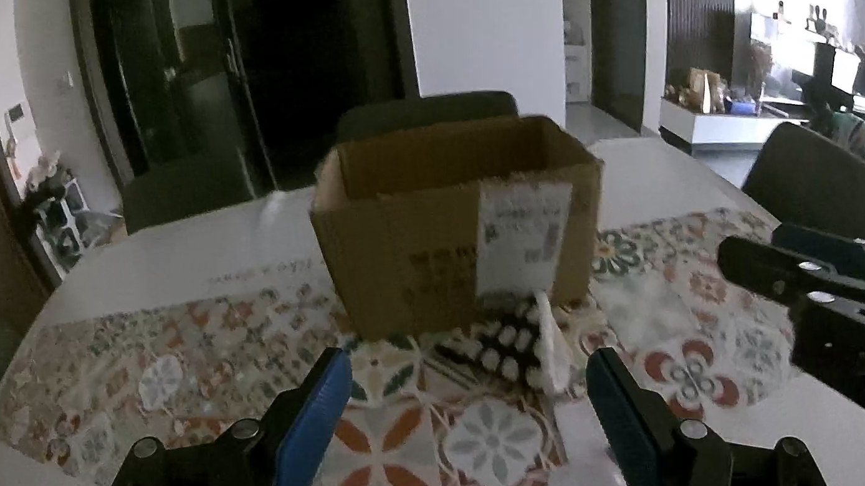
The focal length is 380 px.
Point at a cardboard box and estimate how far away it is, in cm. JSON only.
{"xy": [395, 215], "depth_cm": 28.2}
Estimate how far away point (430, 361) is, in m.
0.341
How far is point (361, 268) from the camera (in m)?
0.307
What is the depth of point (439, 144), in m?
0.403
